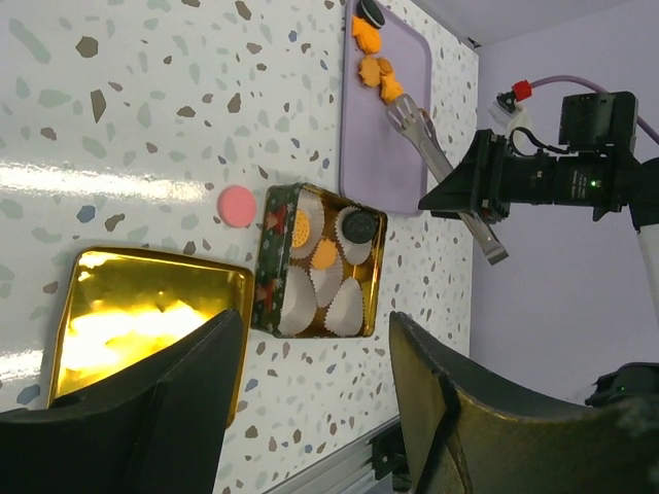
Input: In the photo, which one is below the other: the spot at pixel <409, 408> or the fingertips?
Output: The spot at pixel <409, 408> appears below the fingertips in the photo.
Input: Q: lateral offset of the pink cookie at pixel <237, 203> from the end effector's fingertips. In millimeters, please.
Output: 95 millimeters to the left, approximately.
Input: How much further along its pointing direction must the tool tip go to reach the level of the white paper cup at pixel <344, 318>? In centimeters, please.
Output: Estimated 20.2 centimeters.
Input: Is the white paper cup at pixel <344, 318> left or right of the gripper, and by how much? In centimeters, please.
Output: It's 2.0 centimeters to the right.
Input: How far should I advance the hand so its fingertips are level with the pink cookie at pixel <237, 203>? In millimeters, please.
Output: I'd say 242 millimeters.
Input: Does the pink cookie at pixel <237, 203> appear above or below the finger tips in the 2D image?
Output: The pink cookie at pixel <237, 203> appears above the finger tips in the 2D image.
